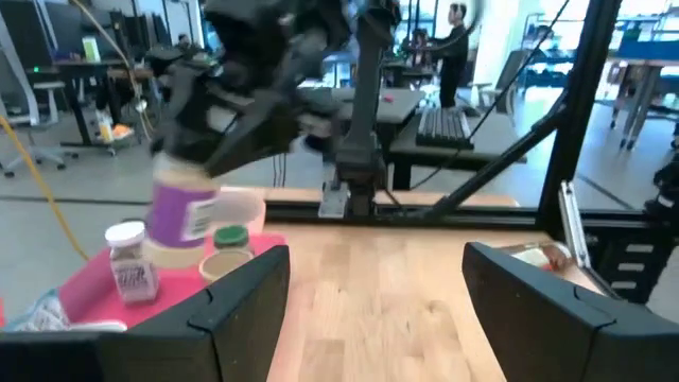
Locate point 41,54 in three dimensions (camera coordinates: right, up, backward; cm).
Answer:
(-297.7, 138.7, -337.2)

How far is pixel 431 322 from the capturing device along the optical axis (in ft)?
1.46

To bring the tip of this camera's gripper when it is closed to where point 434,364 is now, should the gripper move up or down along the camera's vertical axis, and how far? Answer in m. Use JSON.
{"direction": "down", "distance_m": 0.173}

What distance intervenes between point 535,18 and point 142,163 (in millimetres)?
4474

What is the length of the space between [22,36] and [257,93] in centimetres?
454.8

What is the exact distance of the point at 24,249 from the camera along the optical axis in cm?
204.7

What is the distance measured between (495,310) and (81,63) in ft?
14.75

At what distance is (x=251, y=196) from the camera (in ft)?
2.12

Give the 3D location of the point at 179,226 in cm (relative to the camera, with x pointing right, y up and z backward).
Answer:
(-12.3, -2.4, -26.0)

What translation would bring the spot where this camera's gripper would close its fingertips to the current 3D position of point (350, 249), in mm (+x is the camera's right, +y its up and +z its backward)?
(5, -78, -493)

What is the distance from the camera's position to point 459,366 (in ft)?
1.26

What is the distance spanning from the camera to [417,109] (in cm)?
125.6

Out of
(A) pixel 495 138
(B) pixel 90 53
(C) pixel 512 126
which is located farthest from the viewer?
(B) pixel 90 53

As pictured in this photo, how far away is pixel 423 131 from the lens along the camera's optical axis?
3.181 ft

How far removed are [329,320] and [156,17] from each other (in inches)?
206.10

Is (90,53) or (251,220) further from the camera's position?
(90,53)

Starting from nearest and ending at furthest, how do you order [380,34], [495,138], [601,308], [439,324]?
[601,308] < [439,324] < [380,34] < [495,138]

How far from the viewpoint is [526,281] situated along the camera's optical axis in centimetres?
7.5

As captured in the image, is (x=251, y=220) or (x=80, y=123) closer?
(x=251, y=220)

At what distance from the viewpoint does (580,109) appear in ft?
1.84

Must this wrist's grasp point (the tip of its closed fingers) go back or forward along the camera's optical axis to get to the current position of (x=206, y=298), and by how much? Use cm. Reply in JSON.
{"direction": "back", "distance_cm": 4.0}

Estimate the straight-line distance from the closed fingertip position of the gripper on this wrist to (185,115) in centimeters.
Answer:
22.6

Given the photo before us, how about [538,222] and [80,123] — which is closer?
[538,222]

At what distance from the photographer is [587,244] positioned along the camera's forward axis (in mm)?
656

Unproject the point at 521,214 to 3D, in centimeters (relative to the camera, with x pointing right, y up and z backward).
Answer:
(35.8, -4.1, -68.4)

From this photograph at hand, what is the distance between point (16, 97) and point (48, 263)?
211.6 cm

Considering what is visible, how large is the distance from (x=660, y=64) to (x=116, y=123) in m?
5.88
